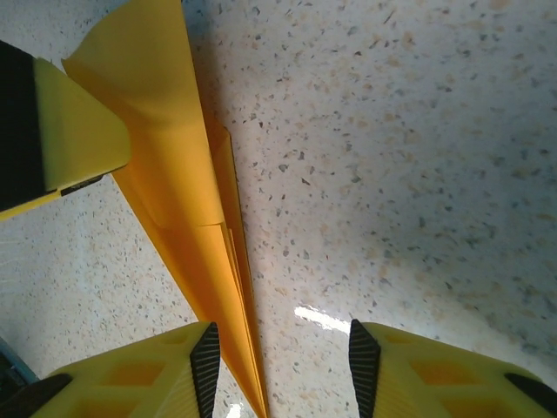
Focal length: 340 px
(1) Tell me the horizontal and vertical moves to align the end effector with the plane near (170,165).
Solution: left by 51 millimeters, up by 23 millimeters
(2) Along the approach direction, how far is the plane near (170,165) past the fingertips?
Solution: approx. 78 millimeters
